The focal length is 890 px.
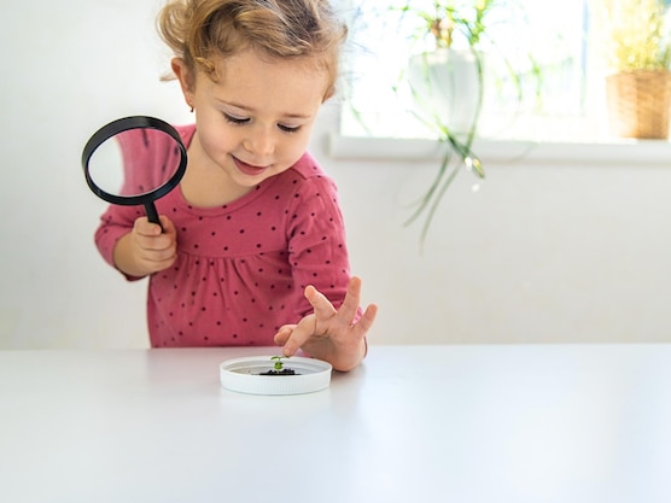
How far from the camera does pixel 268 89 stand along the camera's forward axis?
106 cm

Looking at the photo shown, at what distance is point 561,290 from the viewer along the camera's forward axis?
1.93 meters

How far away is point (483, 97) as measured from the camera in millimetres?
1829

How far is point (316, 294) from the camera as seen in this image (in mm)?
953

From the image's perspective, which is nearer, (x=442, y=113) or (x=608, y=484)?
(x=608, y=484)

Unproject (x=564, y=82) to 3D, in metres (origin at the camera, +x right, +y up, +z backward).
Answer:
(0.53, 0.39, -2.06)

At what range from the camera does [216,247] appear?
132 cm

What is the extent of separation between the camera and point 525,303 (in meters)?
1.91

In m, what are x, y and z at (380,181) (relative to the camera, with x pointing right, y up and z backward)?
(0.09, 0.14, -1.80)

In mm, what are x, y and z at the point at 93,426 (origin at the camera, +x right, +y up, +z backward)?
(-202, -146, -741)

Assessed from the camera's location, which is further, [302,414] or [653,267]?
[653,267]

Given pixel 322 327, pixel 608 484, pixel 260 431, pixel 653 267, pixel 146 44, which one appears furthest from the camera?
pixel 653 267

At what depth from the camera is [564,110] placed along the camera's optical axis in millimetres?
2084

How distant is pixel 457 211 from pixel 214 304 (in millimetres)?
699

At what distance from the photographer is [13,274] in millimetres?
1643

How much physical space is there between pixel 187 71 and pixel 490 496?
30.3 inches

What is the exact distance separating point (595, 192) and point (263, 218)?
0.91m

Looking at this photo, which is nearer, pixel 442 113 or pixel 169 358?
pixel 169 358

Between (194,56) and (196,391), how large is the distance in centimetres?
44

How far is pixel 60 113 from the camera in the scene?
5.38 ft

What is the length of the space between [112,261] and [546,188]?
96 cm

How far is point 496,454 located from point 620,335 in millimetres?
1385

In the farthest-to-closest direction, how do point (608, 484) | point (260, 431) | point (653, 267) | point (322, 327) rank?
point (653, 267) > point (322, 327) > point (260, 431) > point (608, 484)
